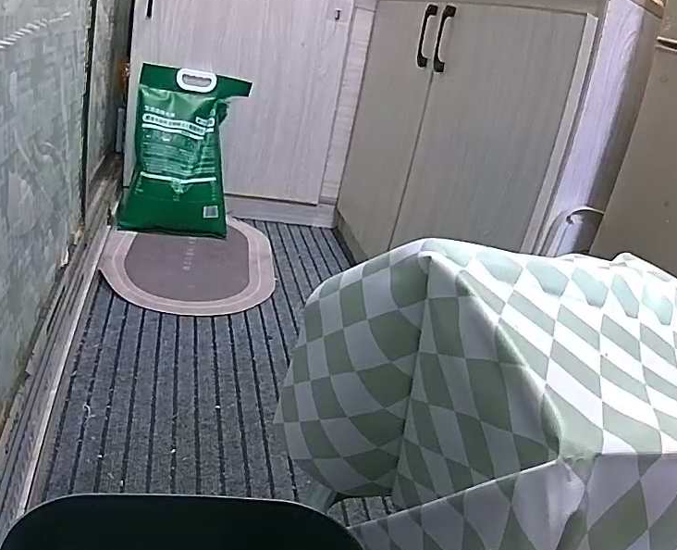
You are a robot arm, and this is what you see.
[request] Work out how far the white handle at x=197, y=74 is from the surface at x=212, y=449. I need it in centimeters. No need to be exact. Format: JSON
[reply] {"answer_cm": 96}
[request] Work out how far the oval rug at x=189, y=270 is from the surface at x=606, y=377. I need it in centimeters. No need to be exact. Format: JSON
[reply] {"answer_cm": 104}
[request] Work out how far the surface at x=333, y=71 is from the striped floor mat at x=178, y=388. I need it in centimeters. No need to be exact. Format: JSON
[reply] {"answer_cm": 94}
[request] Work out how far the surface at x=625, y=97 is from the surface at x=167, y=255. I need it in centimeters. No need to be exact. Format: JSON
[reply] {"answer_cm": 98}
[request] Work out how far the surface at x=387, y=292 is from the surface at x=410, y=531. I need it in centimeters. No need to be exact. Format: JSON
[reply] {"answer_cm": 14}
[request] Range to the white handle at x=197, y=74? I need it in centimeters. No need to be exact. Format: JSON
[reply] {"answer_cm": 132}
